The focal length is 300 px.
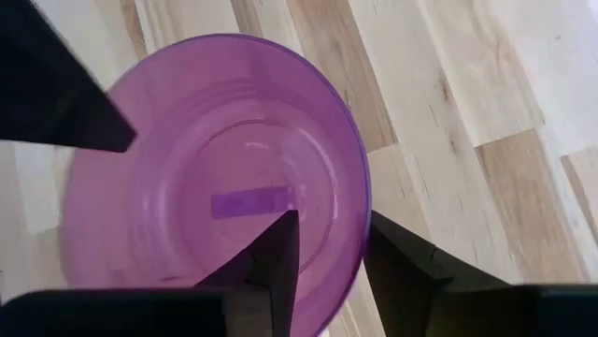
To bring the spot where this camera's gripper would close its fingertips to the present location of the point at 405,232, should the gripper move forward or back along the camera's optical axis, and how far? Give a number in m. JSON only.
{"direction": "back", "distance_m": 0.025}

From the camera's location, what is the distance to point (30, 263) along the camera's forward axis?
0.293m

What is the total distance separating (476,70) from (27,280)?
0.434 m

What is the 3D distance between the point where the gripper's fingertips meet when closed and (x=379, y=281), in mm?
29

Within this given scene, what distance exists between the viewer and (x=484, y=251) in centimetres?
19.5

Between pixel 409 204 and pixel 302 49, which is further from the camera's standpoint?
pixel 302 49

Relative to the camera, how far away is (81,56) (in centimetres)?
28.9

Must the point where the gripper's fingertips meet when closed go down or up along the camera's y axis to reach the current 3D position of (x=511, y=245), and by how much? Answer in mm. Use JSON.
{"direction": "down", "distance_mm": 29}

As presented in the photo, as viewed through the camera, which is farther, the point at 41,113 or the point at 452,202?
the point at 452,202

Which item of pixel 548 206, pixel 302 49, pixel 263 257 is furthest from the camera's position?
pixel 302 49

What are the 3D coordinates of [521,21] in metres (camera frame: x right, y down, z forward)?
(0.141, -0.098, 0.196)

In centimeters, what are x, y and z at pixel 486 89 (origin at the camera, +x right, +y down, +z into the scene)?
(12.0, -5.4, 20.0)

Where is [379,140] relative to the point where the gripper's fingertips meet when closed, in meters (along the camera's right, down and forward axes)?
(0.042, -0.040, 0.106)

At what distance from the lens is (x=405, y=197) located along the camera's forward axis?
0.209 metres

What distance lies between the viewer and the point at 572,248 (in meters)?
0.184

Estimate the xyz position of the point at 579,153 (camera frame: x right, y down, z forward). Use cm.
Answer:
(16.9, -1.1, 18.5)

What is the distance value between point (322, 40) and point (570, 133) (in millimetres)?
175

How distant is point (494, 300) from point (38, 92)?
0.421 feet

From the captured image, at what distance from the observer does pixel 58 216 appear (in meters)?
0.286

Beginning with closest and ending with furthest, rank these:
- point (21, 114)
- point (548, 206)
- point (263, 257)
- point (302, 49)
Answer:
1. point (263, 257)
2. point (21, 114)
3. point (548, 206)
4. point (302, 49)

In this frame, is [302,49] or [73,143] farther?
[302,49]

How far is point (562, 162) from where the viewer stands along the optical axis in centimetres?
18.7

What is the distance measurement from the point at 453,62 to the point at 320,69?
0.306 ft

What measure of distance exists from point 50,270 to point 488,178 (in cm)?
38.5

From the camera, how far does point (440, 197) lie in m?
0.203

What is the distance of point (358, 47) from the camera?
222mm

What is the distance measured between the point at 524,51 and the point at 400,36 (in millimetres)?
80
